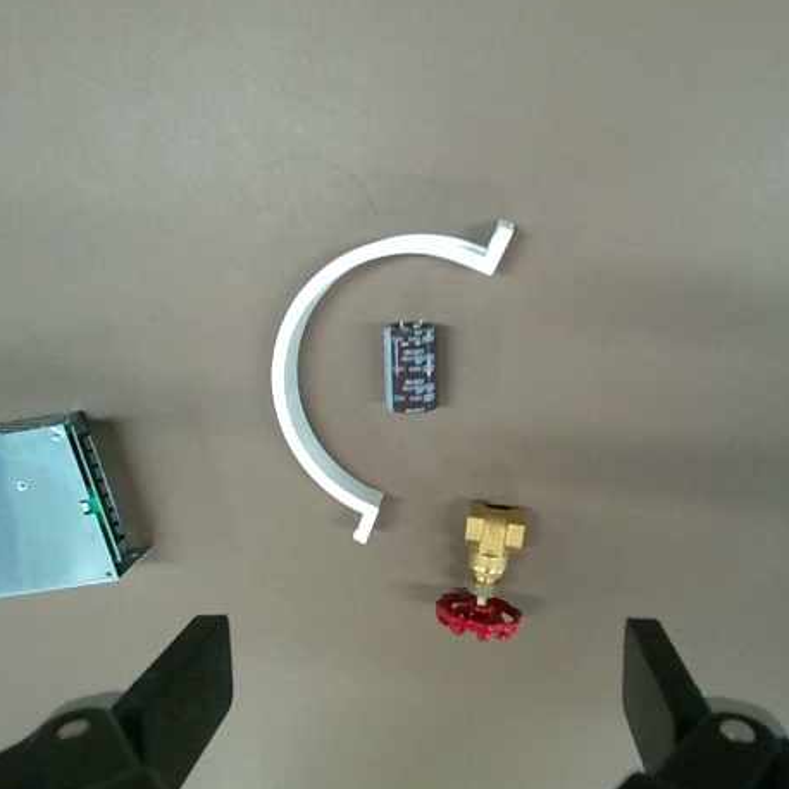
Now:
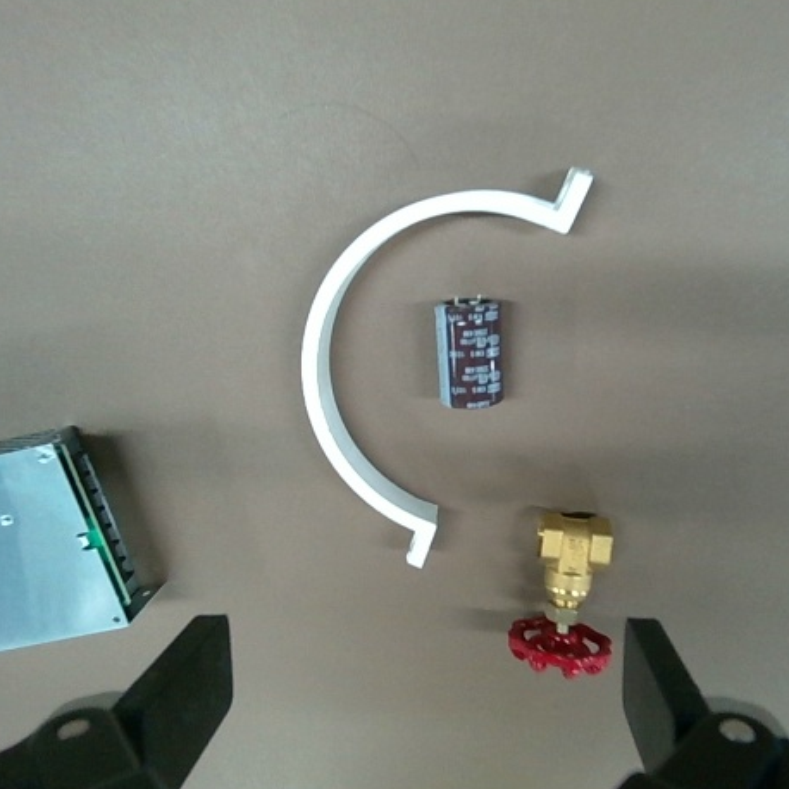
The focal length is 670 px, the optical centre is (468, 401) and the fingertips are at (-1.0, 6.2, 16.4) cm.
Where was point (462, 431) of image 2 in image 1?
[404, 431]
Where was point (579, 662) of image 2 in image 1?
[491, 628]
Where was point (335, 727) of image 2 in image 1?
[289, 678]
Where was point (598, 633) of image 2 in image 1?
[512, 606]
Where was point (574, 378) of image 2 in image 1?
[499, 392]
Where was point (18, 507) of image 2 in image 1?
[31, 476]
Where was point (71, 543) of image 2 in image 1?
[74, 508]
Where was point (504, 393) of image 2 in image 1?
[439, 402]
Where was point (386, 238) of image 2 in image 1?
[346, 271]
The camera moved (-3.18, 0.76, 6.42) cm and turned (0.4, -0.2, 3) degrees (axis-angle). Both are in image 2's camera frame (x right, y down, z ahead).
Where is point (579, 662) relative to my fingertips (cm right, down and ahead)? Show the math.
In image 1: (491, 628)
Lens distortion: small
With the camera's turn undone = (491, 628) rotated by (-0.4, 0.2, -3) degrees = (505, 632)
Shift in x = 505 - 579 = -74 px
Pixels from centre = 505 - 468 = 37 px
Depth = (focal length * move right - pixels from centre * move ahead) / shift = (670 * (-3.18) - 37 * 6.42) / (-74) = (-2130.6 - 237.54) / (-74) = -2368.14 / (-74) = 32.0 cm
Right of the camera = (x - centre x) * depth / focal length = (579 - 468) * 32.0 / 670 = 5.3 cm
Down from the camera = (y - centre y) * depth / focal length = (662 - 401) * 32.0 / 670 = 12.5 cm
Offset = (right, down, depth) - fingertips = (5.3, 12.5, 32.0) - (-1.0, 6.2, 16.4) = (6.3, 6.3, 15.6) cm
Between the fingers? no
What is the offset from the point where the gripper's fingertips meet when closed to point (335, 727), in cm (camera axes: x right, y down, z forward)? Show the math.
In image 1: (289, 678)
Lens distortion: small
With the camera's turn undone = (289, 678) rotated by (-0.4, 0.2, -3) degrees = (306, 692)
Shift in y = 692 - 727 = -35 px
Pixels from centre = 692 - 401 = 291 px
Depth = (focal length * move down - pixels from centre * move ahead) / shift = (670 * 0.76 - 291 * 6.42) / (-35) = (509.2 - 1868.22) / (-35) = -1359.02 / (-35) = 38.8 cm
Right of the camera ≈ -7.8 cm
Down from the camera ≈ 19.1 cm
Offset = (right, down, depth) - fingertips = (-7.8, 19.1, 38.8) - (-1.0, 6.2, 16.4) = (-6.8, 12.9, 22.4) cm
Between the fingers? no
